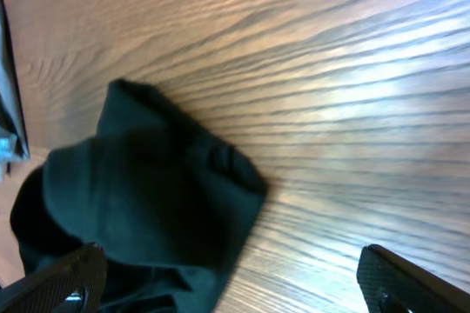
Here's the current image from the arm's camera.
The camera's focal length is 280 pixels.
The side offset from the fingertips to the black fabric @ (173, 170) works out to 0.040 metres to the left.
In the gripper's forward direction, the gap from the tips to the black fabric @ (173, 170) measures 0.100 metres.
